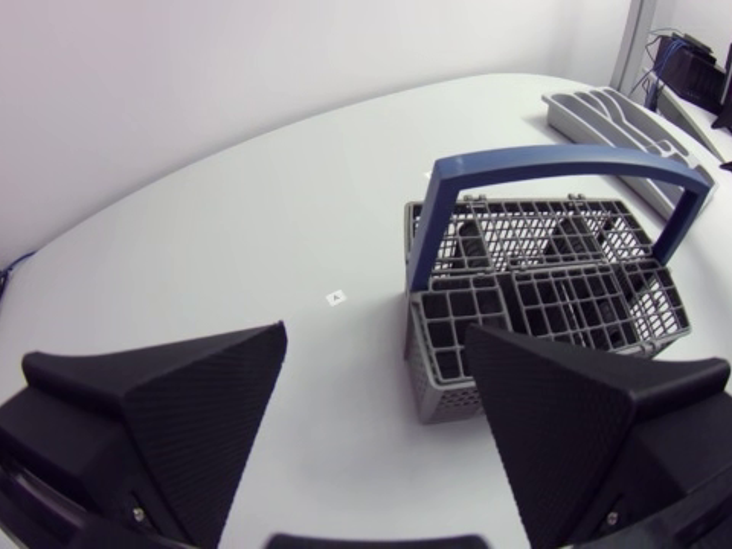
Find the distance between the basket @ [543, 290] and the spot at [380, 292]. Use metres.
0.181
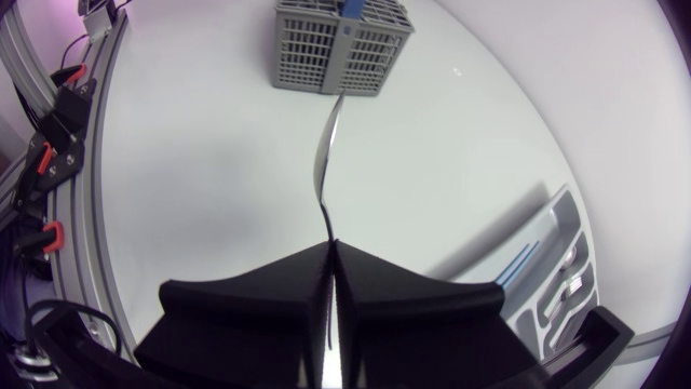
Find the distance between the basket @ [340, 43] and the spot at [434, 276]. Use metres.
0.267
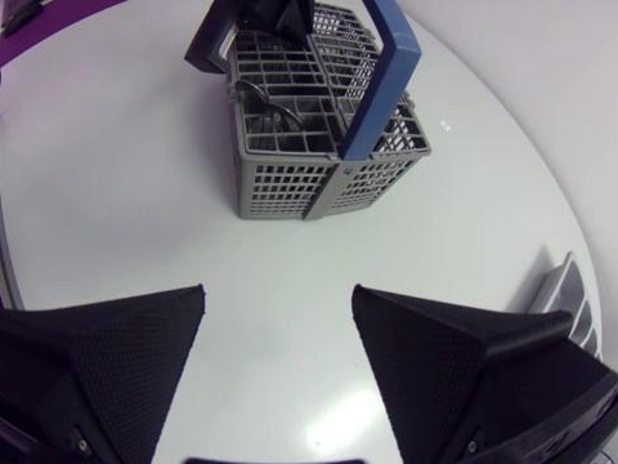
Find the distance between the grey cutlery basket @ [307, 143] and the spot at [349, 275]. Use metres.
0.153
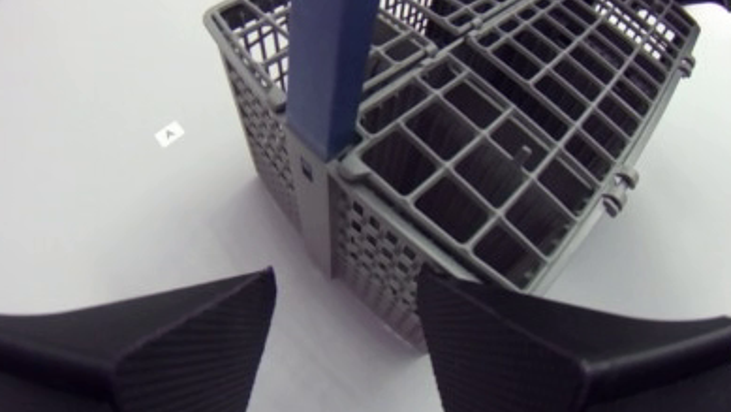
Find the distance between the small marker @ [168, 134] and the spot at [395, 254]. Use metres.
0.196
